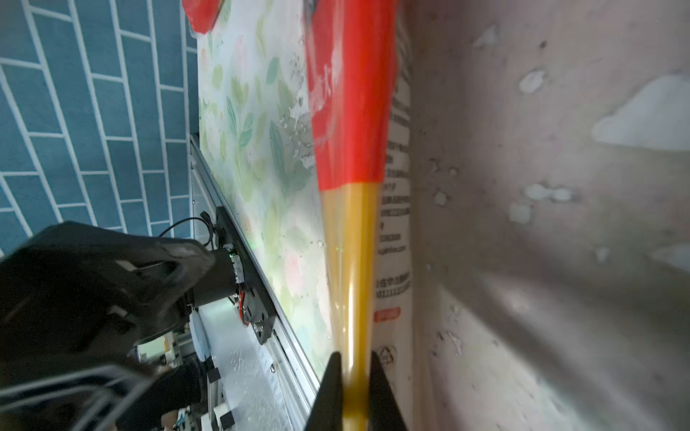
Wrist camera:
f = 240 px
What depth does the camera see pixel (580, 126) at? 7.3 cm
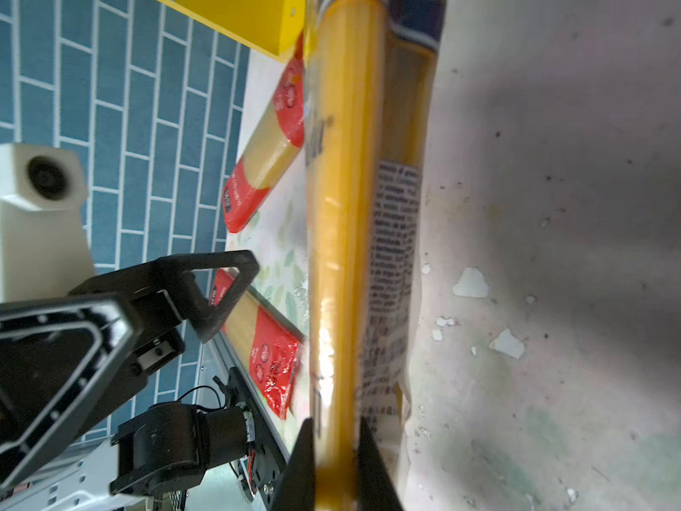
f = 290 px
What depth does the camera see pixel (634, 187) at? 12.4 cm
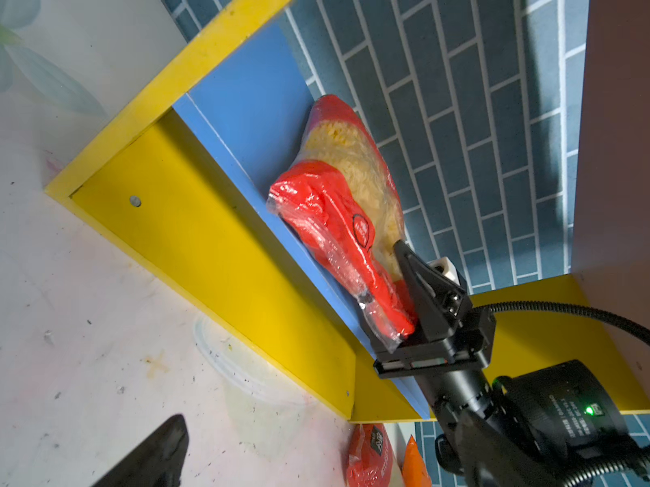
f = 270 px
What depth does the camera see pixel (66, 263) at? 19.3 cm
